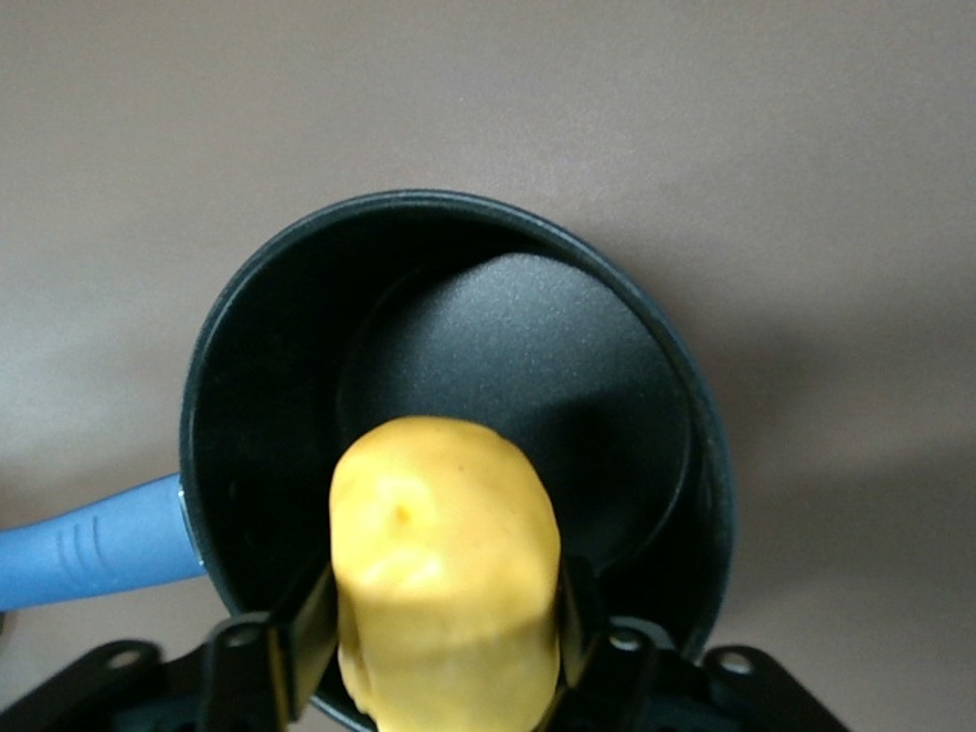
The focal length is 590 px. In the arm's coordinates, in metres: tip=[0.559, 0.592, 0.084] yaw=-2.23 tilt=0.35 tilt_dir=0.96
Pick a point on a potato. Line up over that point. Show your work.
Potato: at (444, 571)
Spot straight below the gripper: (452, 583)
Offset right in the image ~ 0.010 m
Offset up in the image ~ 0.018 m
Image right, in the arm's axes = (cos(yaw), sin(yaw)) = (cos(-2.23), sin(-2.23)) = (-0.612, -0.790)
Image up, in the arm's axes = (-sin(yaw), cos(yaw)) = (0.790, -0.612)
Move = offset right * image right + offset up * image up = 0.010 * (-0.612, -0.790) + 0.018 * (0.790, -0.612) = (0.008, -0.019) m
New position = tip + move = (0.559, 0.592) + (0.008, -0.019) = (0.567, 0.573) m
Length of the move = sqrt(0.008**2 + (-0.019)**2) = 0.021 m
Lined up to begin with (within 0.02 m)? 0.021 >= 0.02, so no
